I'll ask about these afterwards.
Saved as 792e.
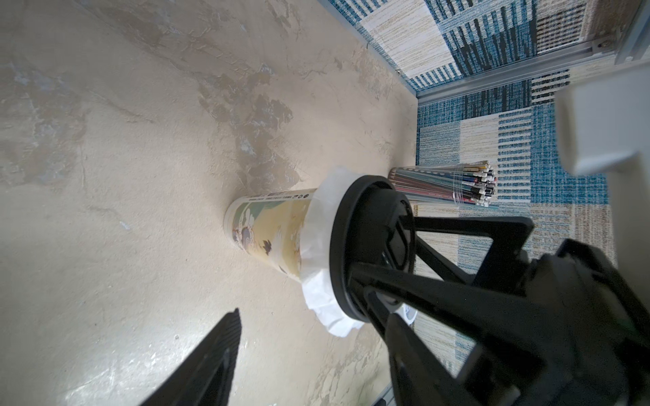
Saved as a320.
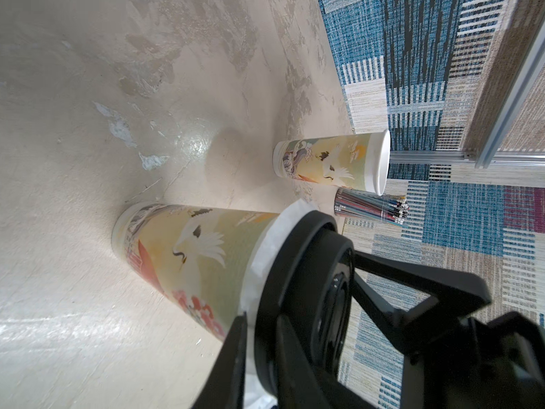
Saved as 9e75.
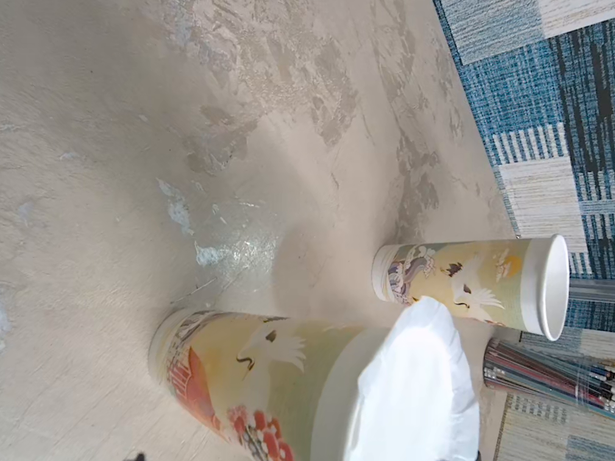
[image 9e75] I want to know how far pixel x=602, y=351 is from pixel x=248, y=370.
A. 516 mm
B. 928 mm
B
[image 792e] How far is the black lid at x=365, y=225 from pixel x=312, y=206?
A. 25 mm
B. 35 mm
B
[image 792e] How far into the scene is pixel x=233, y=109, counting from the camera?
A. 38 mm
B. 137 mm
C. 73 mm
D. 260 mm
D
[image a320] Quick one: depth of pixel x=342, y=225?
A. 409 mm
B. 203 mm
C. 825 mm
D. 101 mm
C
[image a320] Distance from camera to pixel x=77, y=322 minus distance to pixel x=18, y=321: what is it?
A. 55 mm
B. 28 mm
B
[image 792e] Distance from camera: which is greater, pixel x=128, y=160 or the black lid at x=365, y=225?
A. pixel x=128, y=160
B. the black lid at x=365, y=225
A
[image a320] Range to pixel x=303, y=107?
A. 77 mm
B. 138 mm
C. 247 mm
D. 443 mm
D
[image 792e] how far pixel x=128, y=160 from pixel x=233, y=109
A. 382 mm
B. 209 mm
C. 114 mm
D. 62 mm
C
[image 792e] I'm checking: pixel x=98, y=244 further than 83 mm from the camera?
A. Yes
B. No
A
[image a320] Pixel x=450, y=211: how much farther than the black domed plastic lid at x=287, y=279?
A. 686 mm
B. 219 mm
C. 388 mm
A
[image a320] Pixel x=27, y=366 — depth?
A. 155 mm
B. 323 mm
A
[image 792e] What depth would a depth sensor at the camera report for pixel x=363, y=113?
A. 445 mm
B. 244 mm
A
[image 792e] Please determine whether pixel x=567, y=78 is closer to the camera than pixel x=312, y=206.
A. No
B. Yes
A
